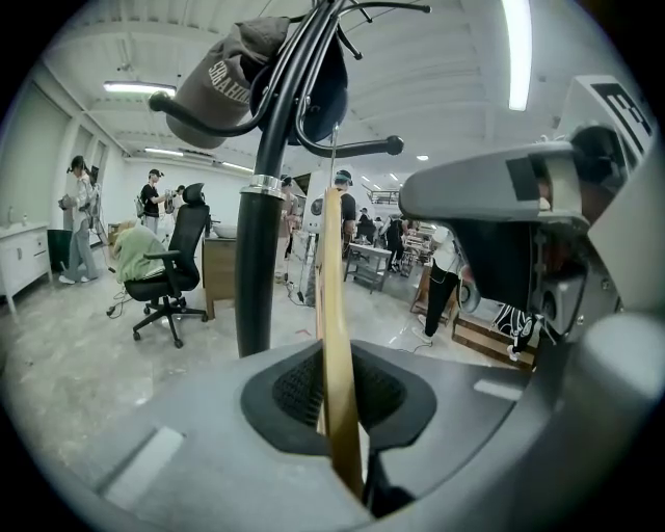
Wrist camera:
Input: At which pixel can you see any pole, and how far away, in mm? Answer in JSON.
Output: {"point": [258, 271], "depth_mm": 171}
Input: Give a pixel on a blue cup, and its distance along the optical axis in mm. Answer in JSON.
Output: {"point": null, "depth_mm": null}
